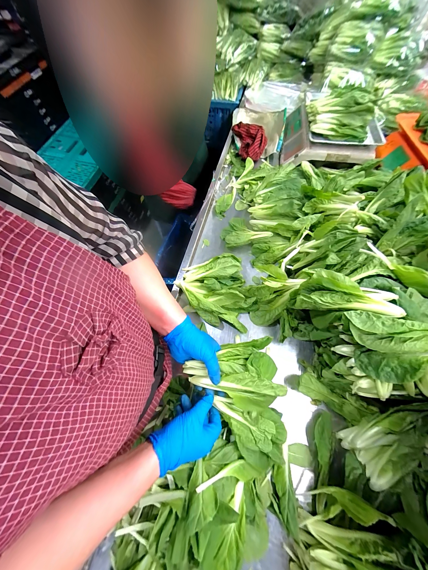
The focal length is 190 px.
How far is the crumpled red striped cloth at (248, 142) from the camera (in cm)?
77.8
